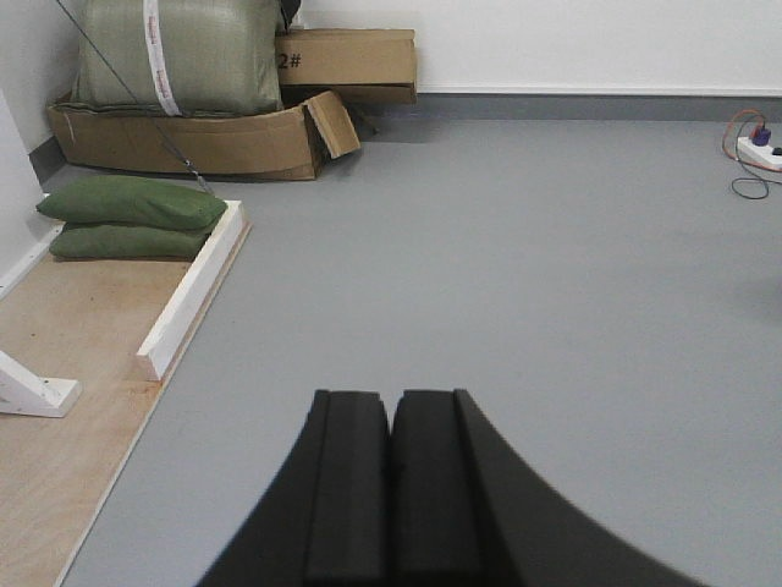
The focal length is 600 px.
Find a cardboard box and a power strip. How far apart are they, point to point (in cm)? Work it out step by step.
Cardboard box: pixel (368, 66), depth ~ 214.5 cm
Power strip: pixel (753, 153), depth ~ 217.1 cm
Offset in the image plane ~ 140.1 cm
Depth offset = 217.1 - 214.5 = 2.6 cm
Distance = sqrt(offset in the image plane**2 + depth offset**2) = sqrt(140.1**2 + 2.6**2) = 140.1 cm
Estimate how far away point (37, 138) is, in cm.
212.6
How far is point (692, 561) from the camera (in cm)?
101.5
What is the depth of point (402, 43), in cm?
213.8
